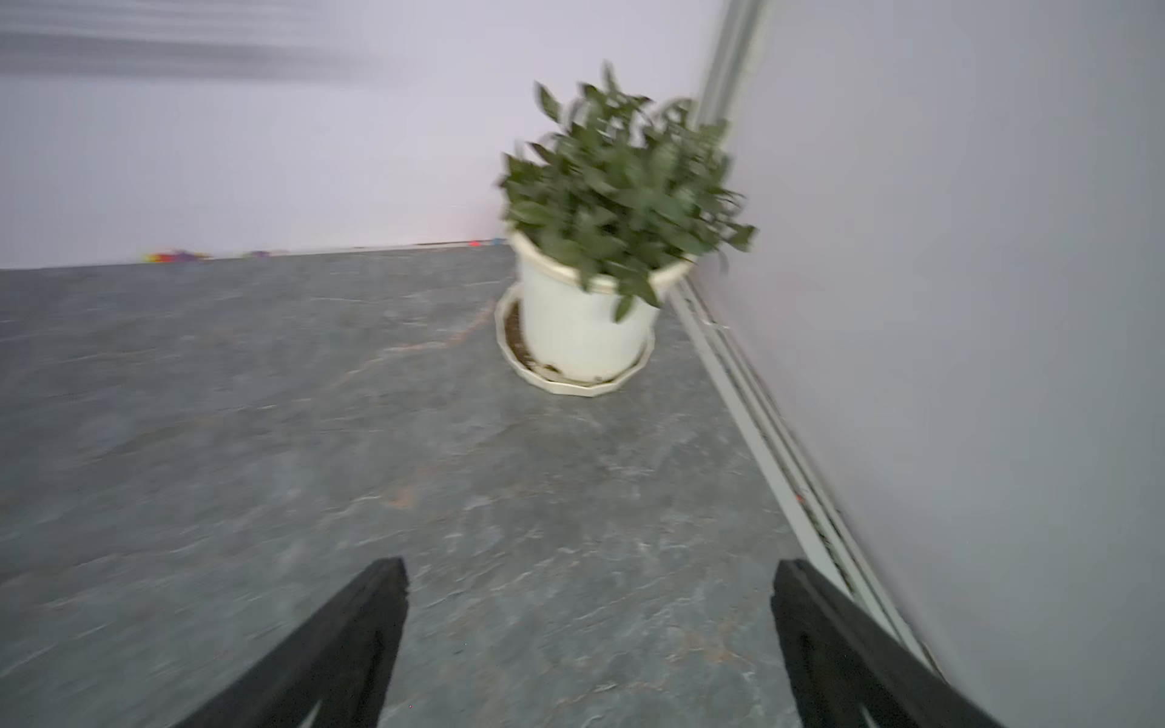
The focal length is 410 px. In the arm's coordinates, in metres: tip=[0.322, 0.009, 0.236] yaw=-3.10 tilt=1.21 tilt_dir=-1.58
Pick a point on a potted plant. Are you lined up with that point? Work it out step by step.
Potted plant: at (621, 205)
Spot straight below the gripper: (543, 692)
Error right in the picture ≈ 0.025 m
Error up in the picture ≈ 0.224 m
Picture right, in the arm's axes = (cos(yaw), sin(yaw)) = (cos(-3.10), sin(-3.10)) = (-0.999, -0.042)
Picture up, in the arm's axes = (-sin(yaw), cos(yaw)) = (0.042, -0.999)
Move = error right × picture right + error up × picture up = 0.025 × (-0.999, -0.042) + 0.224 × (0.042, -0.999) = (-0.016, -0.225) m
New position = tip + move = (0.322, 0.009) + (-0.016, -0.225) = (0.306, -0.216) m
Distance to move = √((-0.016)² + (-0.225)²) = 0.226 m
Lined up (within 0.02 m)? 0.226 ≥ 0.02, so no
